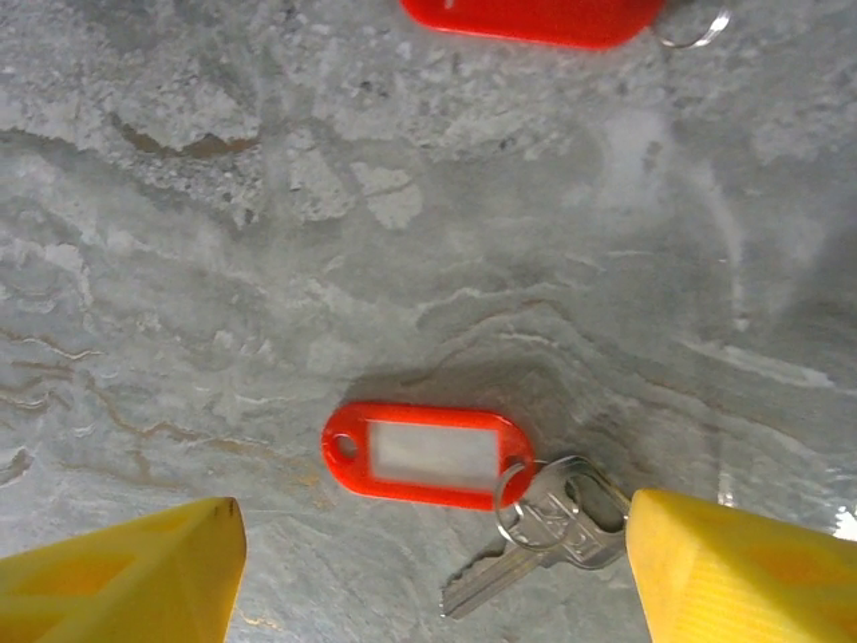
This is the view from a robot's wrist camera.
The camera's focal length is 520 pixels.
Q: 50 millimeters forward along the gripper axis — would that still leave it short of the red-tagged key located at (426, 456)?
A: Nope
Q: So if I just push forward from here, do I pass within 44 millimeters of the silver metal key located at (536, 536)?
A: Yep
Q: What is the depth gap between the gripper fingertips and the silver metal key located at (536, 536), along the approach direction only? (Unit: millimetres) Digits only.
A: 13
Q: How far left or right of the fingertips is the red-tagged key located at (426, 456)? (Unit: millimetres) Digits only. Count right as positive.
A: -2
